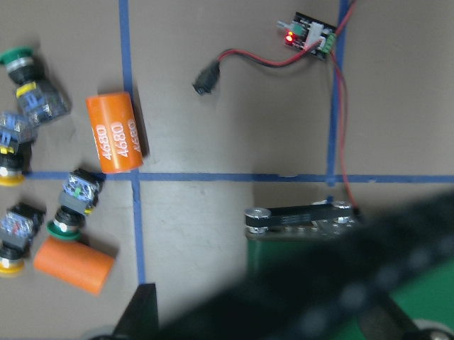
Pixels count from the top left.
Need the left-right offset of the orange plastic cylinder at (111, 113) wrt the fingertips.
1) right: 14 centimetres
2) left: 14 centimetres
Answer: 2
In the wrist camera image, does the gripper need to move up or down to point straight at the orange plastic cylinder at (111, 113)?
1) down
2) up
Answer: 2
Report the distance the orange plastic cylinder at (111, 113) lies ahead of the fingertips along the gripper's heading.
1) 11 centimetres
2) 20 centimetres
3) 38 centimetres
Answer: 2
